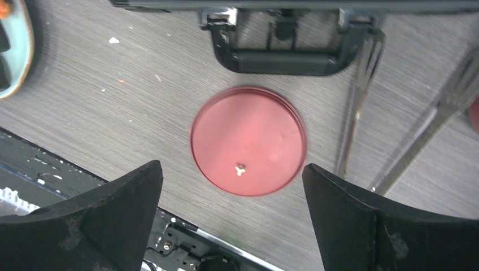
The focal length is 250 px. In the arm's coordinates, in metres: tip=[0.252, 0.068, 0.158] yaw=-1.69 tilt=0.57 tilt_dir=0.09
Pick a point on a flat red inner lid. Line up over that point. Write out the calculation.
Flat red inner lid: at (248, 141)
Spot straight below the gripper: (249, 117)
Offset right in the image ≈ -0.001 m
Offset up in the image ≈ -0.029 m
Image right, in the arm's axes = (cos(yaw), sin(yaw)) = (cos(-1.69), sin(-1.69)) = (-0.119, -0.993)
Image up, in the arm's axes = (-sin(yaw), cos(yaw)) = (0.993, -0.119)
Move = offset right · image right + offset up · image up = -0.001 · (-0.119, -0.993) + (-0.029) · (0.993, -0.119) = (-0.029, 0.004) m
Target = tip + move = (0.252, 0.068) + (-0.029, 0.004) = (0.223, 0.072) m
Length of the move = √((-0.029)² + 0.004²) = 0.029 m
Lined up to begin with (within 0.02 m)? 0.029 ≥ 0.02, so no
